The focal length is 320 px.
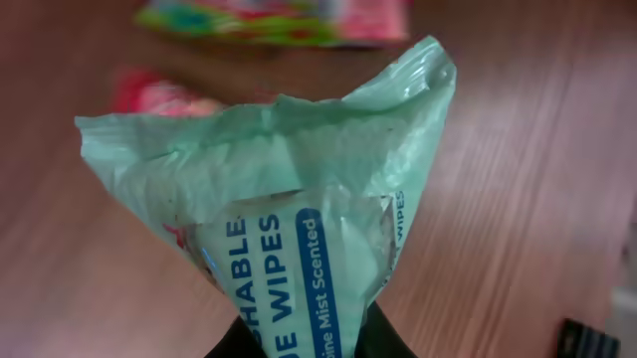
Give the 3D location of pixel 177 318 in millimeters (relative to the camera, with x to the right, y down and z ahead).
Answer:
(-103, 105, 239)

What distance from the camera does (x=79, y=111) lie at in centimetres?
22.8

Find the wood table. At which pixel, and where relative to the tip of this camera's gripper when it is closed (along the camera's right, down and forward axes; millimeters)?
[498,199], offset (186, -13, 232)

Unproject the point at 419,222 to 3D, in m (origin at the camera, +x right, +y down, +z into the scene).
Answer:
(0.097, 0.041, 0.300)

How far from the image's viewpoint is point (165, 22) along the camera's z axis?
240 millimetres

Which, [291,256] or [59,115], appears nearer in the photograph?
[291,256]

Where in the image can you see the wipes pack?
[289, 199]

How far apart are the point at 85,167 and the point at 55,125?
35 mm

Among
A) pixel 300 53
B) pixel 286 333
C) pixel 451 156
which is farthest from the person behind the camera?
pixel 451 156

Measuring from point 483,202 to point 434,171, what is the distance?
0.209ft

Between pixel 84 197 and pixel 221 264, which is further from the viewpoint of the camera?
pixel 84 197

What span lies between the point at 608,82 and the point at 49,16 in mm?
558

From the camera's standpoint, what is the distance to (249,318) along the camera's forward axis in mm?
65

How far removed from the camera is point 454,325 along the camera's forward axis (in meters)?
0.305

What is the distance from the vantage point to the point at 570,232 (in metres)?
0.351

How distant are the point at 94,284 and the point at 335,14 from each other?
26.6cm

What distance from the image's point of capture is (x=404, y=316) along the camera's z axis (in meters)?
0.291

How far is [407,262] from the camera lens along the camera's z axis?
0.294 meters

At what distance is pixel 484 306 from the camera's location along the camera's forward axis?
315 mm
